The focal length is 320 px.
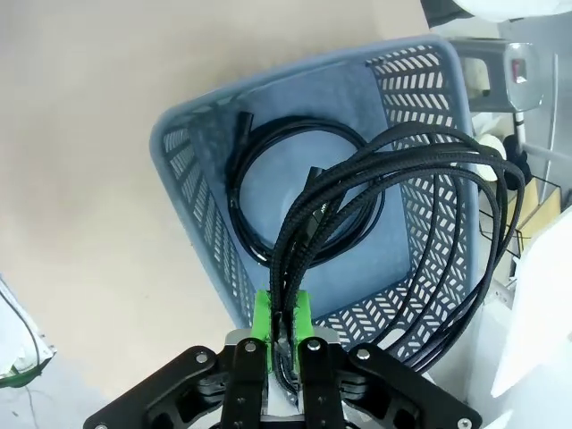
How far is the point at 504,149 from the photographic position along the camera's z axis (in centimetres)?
135.2

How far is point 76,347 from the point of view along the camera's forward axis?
0.35 m

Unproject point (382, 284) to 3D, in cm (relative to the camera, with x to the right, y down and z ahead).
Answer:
(12.8, 8.3, 40.8)

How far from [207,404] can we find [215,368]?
16 mm

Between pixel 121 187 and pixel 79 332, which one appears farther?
pixel 79 332

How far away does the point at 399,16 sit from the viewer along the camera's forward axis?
0.29 metres

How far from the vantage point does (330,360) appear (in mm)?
97

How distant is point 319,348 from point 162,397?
5.4 cm

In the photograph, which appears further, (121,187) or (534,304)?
(534,304)

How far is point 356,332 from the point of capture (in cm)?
36.4

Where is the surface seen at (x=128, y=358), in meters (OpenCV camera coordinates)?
(-0.212, 0.184, 0.371)

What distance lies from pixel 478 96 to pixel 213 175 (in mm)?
1152

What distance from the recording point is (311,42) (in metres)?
0.28

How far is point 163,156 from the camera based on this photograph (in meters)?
0.18

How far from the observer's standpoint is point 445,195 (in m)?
0.28

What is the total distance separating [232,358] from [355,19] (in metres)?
0.33

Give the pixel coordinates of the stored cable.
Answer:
(269, 179)

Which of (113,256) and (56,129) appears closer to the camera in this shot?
(56,129)
